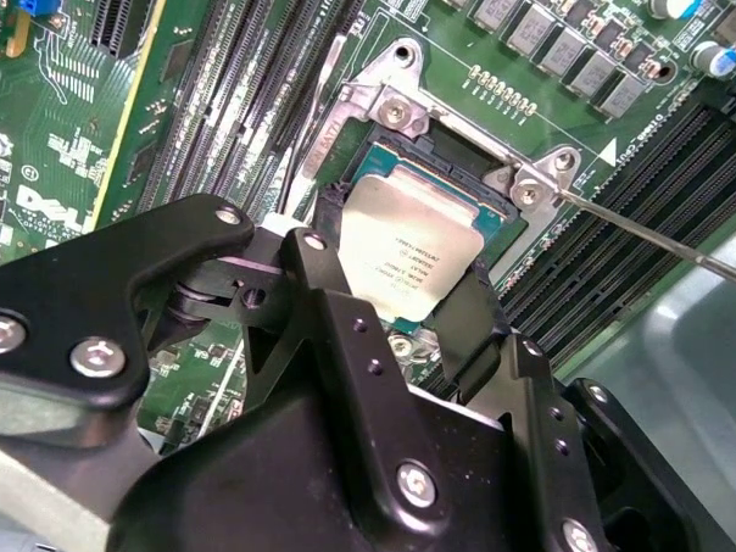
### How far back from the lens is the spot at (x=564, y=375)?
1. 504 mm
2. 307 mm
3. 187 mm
3

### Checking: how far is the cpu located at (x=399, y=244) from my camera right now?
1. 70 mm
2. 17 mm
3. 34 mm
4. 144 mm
4

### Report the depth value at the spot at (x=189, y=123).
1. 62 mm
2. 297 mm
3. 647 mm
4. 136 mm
4

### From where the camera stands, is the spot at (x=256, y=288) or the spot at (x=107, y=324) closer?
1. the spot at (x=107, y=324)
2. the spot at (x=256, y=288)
1

